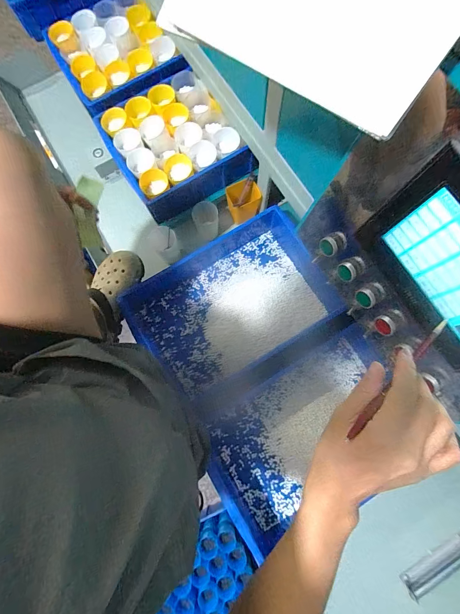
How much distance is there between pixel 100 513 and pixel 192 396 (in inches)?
17.63

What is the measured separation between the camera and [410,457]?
224 millimetres

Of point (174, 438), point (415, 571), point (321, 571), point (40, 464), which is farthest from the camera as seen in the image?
point (415, 571)

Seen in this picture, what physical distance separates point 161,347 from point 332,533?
1.619 feet

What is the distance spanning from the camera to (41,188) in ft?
1.040

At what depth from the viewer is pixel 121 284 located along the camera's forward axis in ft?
2.009

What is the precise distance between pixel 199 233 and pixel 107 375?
1.531ft

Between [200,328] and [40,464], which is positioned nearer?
[40,464]

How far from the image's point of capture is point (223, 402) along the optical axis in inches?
25.00

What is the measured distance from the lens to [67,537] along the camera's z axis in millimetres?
175

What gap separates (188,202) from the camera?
69.5 cm

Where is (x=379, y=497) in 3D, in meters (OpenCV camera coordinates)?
(0.376, 0.477, 0.725)

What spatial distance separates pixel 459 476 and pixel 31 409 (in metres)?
0.840

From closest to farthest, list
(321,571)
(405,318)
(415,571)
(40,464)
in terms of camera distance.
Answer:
(40,464) < (321,571) < (405,318) < (415,571)

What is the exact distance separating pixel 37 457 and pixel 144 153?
640 mm

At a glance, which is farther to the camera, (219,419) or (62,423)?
(219,419)

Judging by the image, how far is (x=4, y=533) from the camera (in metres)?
0.161

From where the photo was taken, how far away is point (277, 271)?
69.6cm

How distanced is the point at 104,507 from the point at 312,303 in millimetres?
570

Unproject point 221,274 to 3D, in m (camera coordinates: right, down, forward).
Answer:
(-0.020, -0.079, 0.698)

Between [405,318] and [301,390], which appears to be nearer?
[405,318]

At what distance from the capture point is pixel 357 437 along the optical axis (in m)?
0.242

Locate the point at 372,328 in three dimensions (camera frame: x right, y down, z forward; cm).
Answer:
(20.7, 3.1, 41.9)
